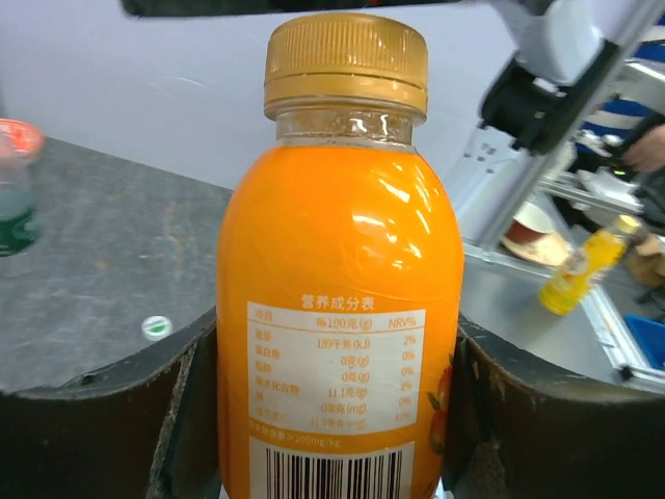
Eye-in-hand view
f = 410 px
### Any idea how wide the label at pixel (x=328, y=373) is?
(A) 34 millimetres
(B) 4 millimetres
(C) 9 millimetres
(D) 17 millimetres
A

